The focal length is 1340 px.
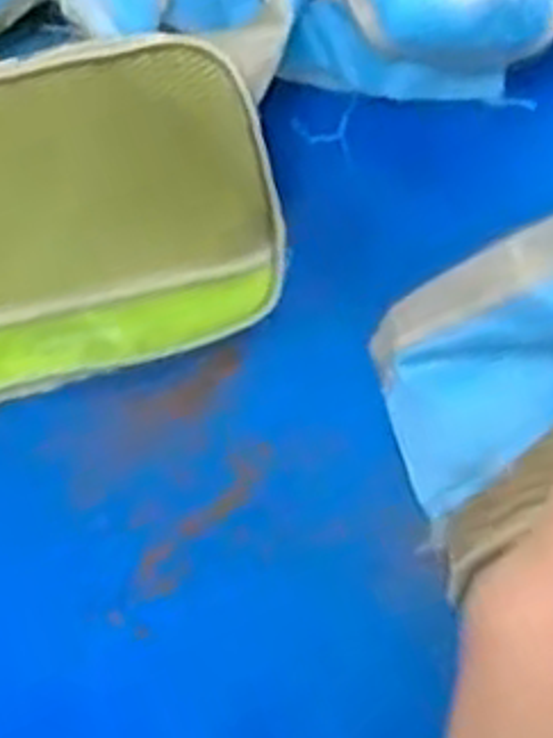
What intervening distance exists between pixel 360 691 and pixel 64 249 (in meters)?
0.228

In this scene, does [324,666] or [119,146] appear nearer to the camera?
[324,666]

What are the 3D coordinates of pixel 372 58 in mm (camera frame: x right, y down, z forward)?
(47, -152, 661)

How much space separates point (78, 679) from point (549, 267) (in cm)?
33.1

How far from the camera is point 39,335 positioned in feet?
1.906

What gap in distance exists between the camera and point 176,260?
0.583 meters

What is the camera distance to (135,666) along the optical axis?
0.541 metres

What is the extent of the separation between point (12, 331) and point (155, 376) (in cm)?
6.6

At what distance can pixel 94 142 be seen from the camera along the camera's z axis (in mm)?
587

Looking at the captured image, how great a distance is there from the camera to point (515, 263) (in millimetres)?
286

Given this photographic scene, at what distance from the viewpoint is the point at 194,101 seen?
1.925 ft

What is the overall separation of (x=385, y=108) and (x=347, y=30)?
4.4 cm

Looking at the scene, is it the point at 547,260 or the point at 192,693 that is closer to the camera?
the point at 547,260

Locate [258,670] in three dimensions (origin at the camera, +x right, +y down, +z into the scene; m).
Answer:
(-0.007, 0.120, 0.529)

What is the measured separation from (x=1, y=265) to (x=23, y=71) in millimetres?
83

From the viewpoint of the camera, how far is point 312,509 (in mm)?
553

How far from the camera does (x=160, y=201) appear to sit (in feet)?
1.925

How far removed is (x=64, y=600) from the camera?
555 millimetres

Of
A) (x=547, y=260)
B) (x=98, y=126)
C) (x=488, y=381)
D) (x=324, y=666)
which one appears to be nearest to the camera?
(x=547, y=260)

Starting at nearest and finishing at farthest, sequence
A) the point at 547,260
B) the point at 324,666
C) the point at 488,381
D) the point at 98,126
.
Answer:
the point at 547,260 → the point at 488,381 → the point at 324,666 → the point at 98,126

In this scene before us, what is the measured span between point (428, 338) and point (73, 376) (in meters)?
0.300

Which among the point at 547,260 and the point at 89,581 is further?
the point at 89,581

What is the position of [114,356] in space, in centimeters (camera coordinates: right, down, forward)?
(-7.0, -0.5, 58.5)
